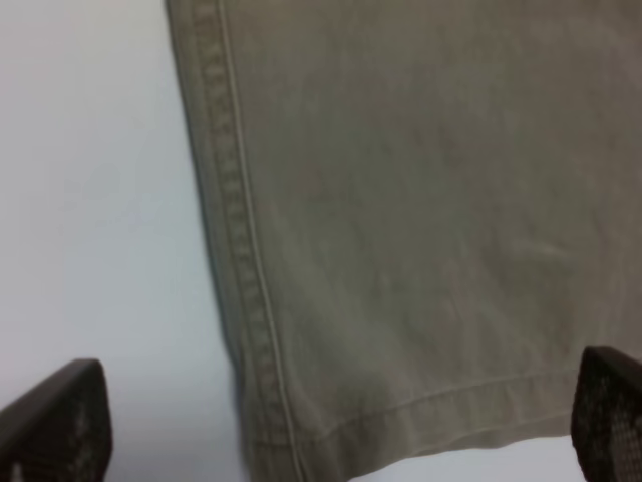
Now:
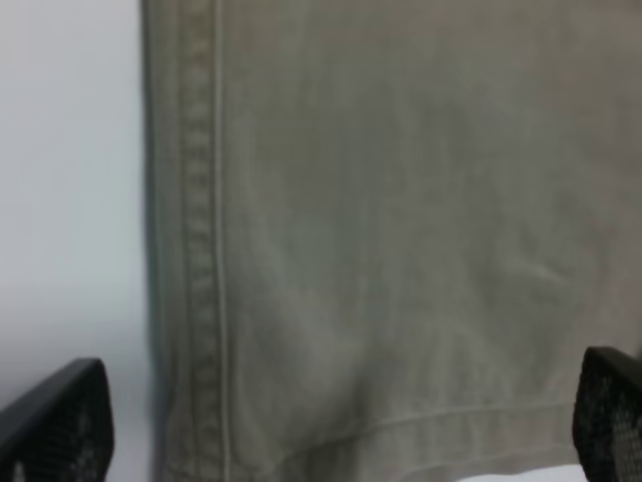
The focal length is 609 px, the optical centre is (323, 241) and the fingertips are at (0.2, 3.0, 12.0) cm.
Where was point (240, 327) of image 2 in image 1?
[284, 323]
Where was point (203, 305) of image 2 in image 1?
[254, 309]
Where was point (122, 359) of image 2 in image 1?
[202, 357]
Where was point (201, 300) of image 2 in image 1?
[252, 305]
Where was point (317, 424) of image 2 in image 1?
[362, 396]
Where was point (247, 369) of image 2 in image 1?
[295, 354]
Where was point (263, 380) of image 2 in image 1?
[310, 362]
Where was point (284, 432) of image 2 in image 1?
[334, 403]
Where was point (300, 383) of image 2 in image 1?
[341, 363]
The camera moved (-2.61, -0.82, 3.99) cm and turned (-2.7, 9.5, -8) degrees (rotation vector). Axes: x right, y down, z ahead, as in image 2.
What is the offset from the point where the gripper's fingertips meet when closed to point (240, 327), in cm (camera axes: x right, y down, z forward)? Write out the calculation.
Match in image 1: (284, 323)
Lens distortion: small
Corrected for the turn = (284, 323) rotated by (2.7, -9.5, 8) degrees = (172, 282)
Disparity in x = 172 - 240 = -68 px
Pixels from centre = 172 - 323 = -151 px
Depth = (focal length * move right - pixels from centre * move ahead) / disparity = (609 * (-2.61) - (-151) * 3.99) / (-68) = (-1589.49 - (-602.49)) / (-68) = -987 / (-68) = 14.5 cm
Right of the camera = (x - centre x) * depth / focal length = (240 - 323) * 14.5 / 609 = -2.0 cm
Down from the camera = (y - centre y) * depth / focal length = (327 - 241) * 14.5 / 609 = 2.0 cm
From the fingertips = (right, down, depth) - fingertips = (-2.0, 2.0, 14.5) - (0.2, 3.0, 12.0) = (-2.2, -1.0, 2.5) cm
Would the fingertips close on that exact spot? no
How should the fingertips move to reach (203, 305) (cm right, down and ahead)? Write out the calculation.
Match in image 1: (254, 309)
Lens distortion: small
Corrected for the turn = (254, 309) rotated by (2.7, -9.5, 8) degrees = (142, 264)
Disparity in x = 142 - 203 = -61 px
Pixels from centre = 142 - 323 = -181 px
Depth = (focal length * move right - pixels from centre * move ahead) / disparity = (609 * (-2.61) - (-181) * 3.99) / (-61) = (-1589.49 - (-722.19)) / (-61) = -867.3 / (-61) = 14.2 cm
Right of the camera = (x - centre x) * depth / focal length = (203 - 323) * 14.2 / 609 = -2.8 cm
Down from the camera = (y - centre y) * depth / focal length = (305 - 241) * 14.2 / 609 = 1.5 cm
From the fingertips = (right, down, depth) - fingertips = (-2.8, 1.5, 14.2) - (0.2, 3.0, 12.0) = (-3.0, -1.5, 2.2) cm
Would the fingertips close on that exact spot? no
